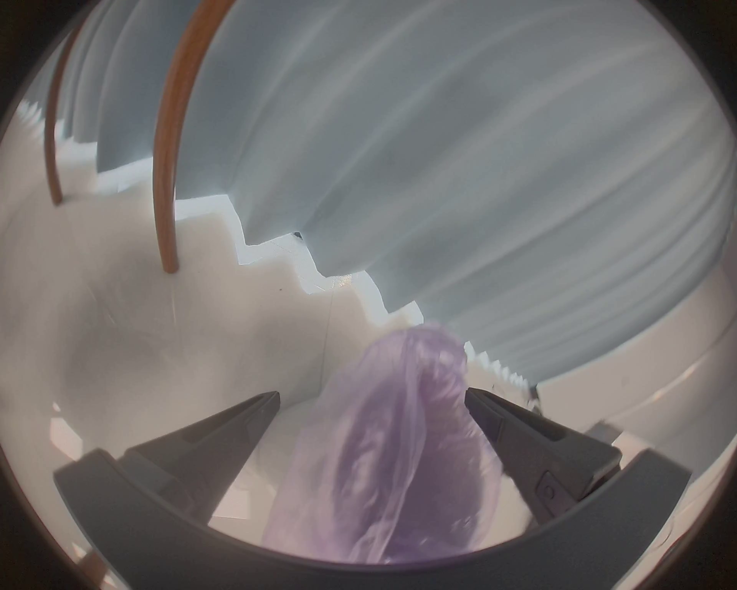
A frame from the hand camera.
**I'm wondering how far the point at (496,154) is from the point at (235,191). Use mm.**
About 494 millimeters.

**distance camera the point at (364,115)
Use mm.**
About 227 millimeters.

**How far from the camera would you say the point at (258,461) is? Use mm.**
About 214 millimeters.

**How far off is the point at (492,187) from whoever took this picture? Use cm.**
About 32.9 centimeters.

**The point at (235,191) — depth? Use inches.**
About 13.4 inches.

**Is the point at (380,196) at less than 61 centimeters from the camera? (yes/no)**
Yes.

